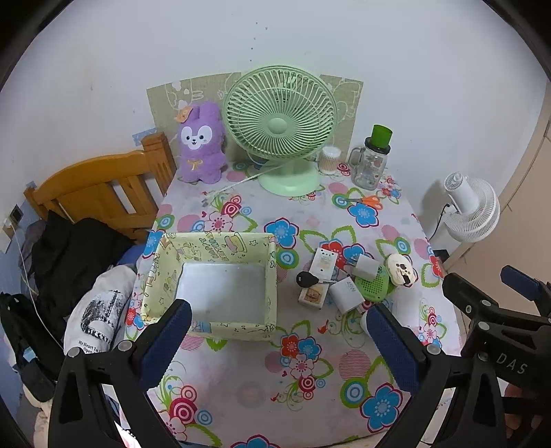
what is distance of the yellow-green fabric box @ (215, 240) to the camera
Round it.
34 cm
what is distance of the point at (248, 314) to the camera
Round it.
35 cm
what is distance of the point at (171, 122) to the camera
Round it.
49 cm
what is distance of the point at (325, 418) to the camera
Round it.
25 cm
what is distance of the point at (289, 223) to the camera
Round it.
48 cm
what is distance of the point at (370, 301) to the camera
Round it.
37 cm
